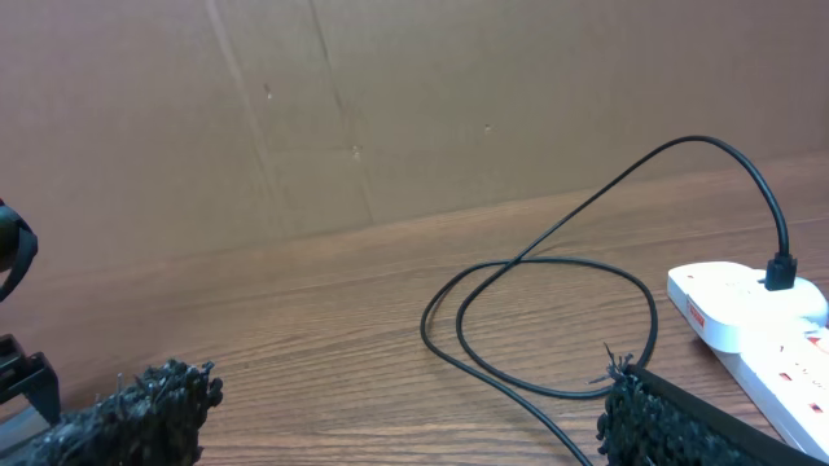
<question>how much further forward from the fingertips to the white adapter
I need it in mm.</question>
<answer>138</answer>
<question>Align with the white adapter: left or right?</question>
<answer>right</answer>
